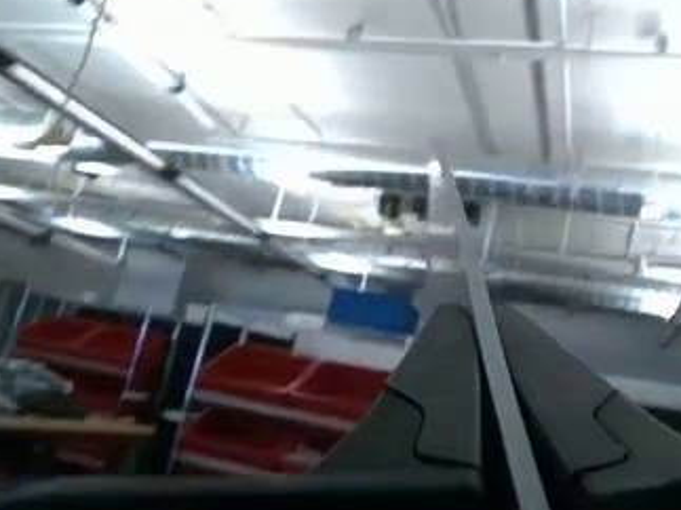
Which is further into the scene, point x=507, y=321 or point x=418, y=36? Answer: Point x=418, y=36.
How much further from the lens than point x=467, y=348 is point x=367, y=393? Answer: Approx. 3.53 m.
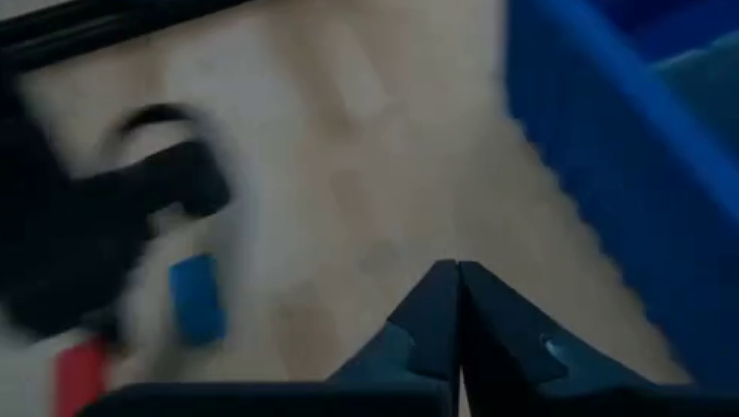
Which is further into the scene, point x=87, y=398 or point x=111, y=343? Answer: Point x=87, y=398.
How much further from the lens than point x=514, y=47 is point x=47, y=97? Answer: Approx. 0.16 m.
